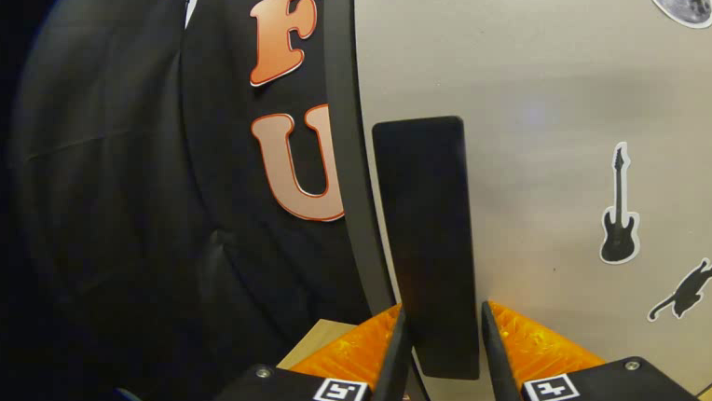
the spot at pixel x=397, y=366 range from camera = 98mm
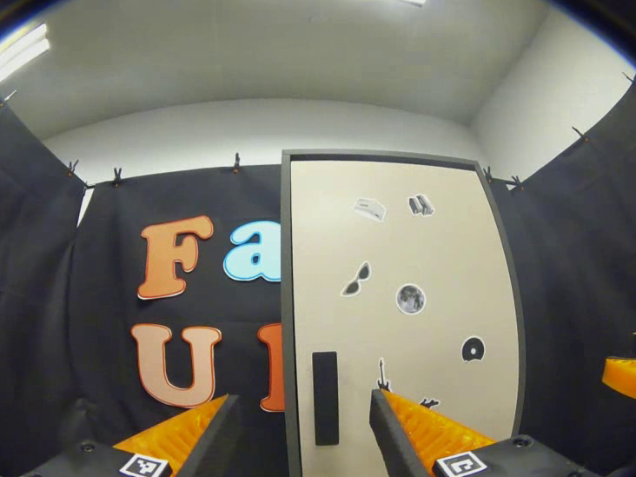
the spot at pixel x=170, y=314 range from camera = 737mm
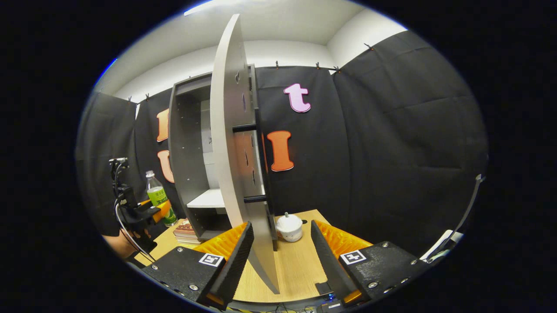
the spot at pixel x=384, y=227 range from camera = 547mm
